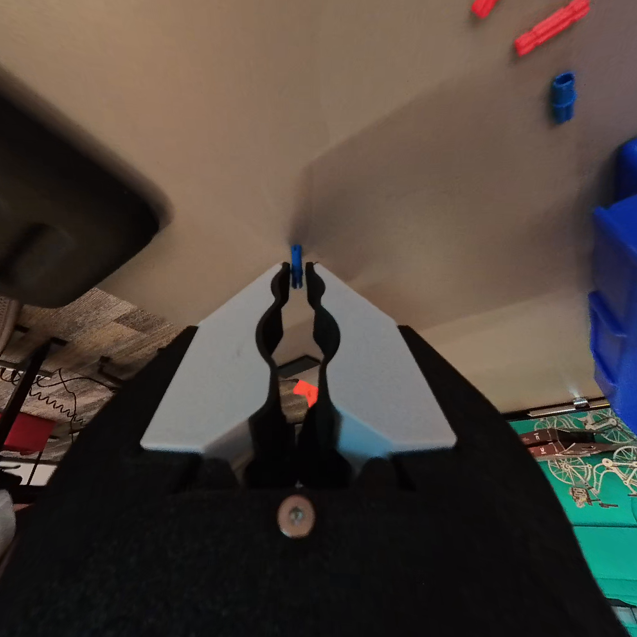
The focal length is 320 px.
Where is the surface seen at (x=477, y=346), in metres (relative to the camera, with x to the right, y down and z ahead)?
(0.125, 0.021, 0.260)

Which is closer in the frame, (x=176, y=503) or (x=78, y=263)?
(x=176, y=503)

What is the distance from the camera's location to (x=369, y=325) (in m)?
0.097

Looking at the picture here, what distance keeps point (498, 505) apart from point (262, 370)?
0.177ft

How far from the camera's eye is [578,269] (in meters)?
0.178

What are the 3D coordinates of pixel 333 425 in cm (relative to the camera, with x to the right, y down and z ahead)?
(0.3, 2.4, 7.2)

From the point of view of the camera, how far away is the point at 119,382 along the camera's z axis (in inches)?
79.57

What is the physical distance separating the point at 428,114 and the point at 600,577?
1.035 metres

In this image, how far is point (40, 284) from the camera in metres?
0.136

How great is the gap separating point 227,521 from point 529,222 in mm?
164

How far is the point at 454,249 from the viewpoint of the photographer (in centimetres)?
16.0

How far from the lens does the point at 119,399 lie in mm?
72

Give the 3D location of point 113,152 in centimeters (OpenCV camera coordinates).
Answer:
(-7.4, -6.0, 10.5)

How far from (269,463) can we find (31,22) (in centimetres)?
15.9

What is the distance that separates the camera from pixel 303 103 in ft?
0.315

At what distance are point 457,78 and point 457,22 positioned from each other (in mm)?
14

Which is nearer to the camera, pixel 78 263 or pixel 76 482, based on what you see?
pixel 76 482

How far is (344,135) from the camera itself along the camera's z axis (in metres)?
0.106

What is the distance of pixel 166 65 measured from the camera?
8.5 cm

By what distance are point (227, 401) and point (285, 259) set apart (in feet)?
0.326
